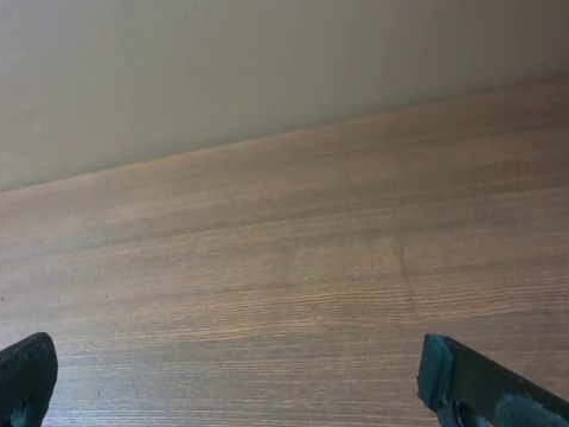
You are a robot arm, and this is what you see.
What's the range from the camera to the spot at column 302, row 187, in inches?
18.5 in from the camera.

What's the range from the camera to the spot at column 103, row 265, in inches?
16.7 in from the camera.

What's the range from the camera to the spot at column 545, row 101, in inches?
20.4 in from the camera.

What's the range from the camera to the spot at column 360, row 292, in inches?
12.8 in from the camera.

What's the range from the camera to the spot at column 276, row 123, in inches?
24.3 in from the camera.

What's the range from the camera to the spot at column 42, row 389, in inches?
3.2 in from the camera.

